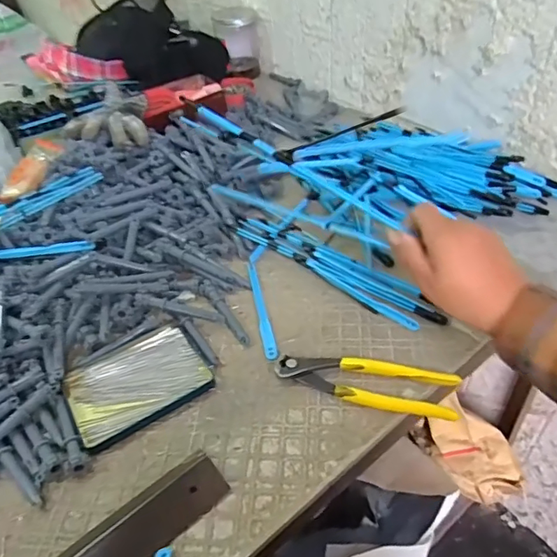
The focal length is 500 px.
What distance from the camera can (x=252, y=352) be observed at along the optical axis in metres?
0.511

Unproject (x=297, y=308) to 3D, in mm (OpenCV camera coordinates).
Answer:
(21, 33, 551)

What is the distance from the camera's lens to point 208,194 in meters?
0.669

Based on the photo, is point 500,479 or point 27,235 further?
point 500,479

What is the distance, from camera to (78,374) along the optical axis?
503mm

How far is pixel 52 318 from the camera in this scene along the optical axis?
53.2 centimetres

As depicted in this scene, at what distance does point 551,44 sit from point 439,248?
0.375 m

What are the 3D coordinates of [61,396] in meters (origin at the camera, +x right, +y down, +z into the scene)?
(-0.205, 0.112, 0.477)

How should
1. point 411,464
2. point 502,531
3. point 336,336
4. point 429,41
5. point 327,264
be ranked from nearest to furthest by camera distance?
point 336,336
point 327,264
point 429,41
point 411,464
point 502,531

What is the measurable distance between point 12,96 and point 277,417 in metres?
0.918

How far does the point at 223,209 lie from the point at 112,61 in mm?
564

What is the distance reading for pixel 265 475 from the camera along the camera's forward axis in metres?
0.414

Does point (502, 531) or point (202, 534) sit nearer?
point (202, 534)

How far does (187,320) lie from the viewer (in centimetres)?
53.8

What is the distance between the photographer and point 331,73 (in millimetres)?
897

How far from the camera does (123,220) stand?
0.613m

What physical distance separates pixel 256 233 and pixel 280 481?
31.8 cm

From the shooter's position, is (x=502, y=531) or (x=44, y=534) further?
(x=502, y=531)

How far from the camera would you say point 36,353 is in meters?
0.513

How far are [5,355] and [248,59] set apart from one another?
2.511ft

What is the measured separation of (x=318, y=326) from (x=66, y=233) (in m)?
0.317

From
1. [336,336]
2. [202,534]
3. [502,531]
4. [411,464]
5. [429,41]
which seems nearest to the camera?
[202,534]

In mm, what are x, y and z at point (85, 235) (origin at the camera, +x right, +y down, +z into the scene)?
(-228, -51, 593)
